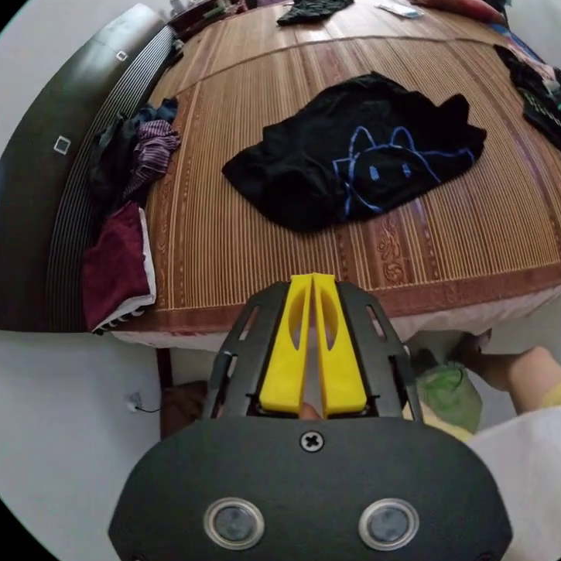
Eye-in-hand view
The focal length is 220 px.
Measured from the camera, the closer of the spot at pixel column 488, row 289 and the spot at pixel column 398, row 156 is the spot at pixel column 488, row 289.
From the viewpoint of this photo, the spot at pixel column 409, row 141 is 52 cm away.
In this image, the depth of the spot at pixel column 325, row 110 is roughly 62 cm.
